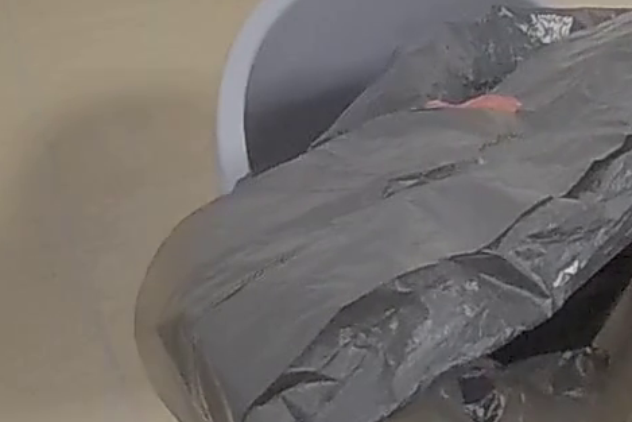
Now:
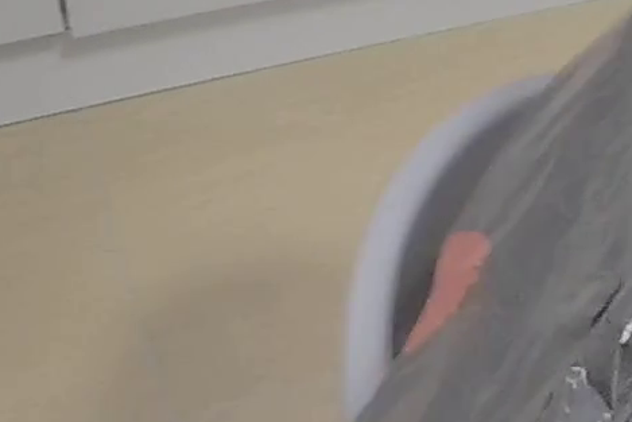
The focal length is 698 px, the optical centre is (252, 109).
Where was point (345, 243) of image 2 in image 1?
[212, 82]
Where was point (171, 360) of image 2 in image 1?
[66, 166]
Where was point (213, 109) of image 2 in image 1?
out of view
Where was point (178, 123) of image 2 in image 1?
out of view
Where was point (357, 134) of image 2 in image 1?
out of view
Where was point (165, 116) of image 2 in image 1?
out of view
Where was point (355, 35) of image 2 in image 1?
out of view
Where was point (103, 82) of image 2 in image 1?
out of view
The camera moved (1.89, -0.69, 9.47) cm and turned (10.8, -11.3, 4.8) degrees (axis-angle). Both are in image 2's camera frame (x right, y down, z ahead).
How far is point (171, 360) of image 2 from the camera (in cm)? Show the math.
In image 1: (66, 166)
Lens distortion: too large to triangulate
Depth ≈ 39.7 cm
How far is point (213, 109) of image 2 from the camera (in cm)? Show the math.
In image 1: out of view, so can't triangulate
Depth ≈ 54.3 cm
